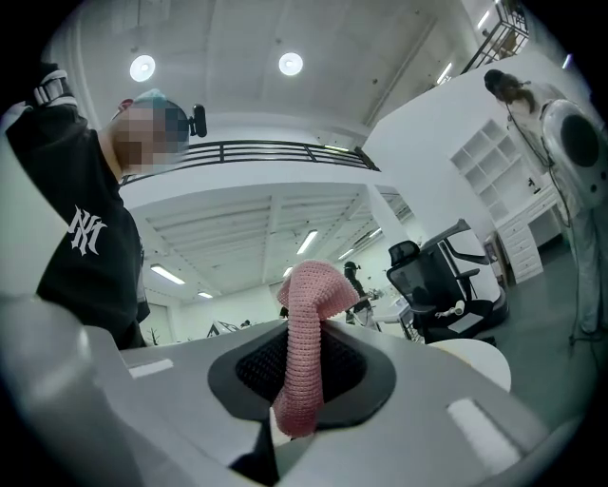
Prompt: Please compute the straight-line distance between the pink cloth @ column 307, row 343 and pixel column 354, row 247. Measure in feet.
Response: 21.6

Prompt: Need to know if pixel column 353, row 241 is further from the camera than the pink cloth @ column 307, row 343.
Response: yep

Prompt: Pixel column 354, row 247 — depth? Measure in feet.
Response: 20.5

Prompt: Going by depth from the camera, is pixel column 381, row 167 the nearer one relative to pixel column 297, row 317?
Response: nope

Prompt: depth from camera for pixel column 179, row 230
Measure in feet.
Response: 6.0

Prompt: What's the 3D distance pixel column 381, row 167 to pixel column 310, row 226? Measure in feet.
Response: 7.4

Prompt: Checking: how far is pixel column 387, row 181 from my camera right now? Measure in feet.
Response: 8.9

Prompt: i need the depth for pixel column 310, row 226
Measure in feet.
Response: 11.4

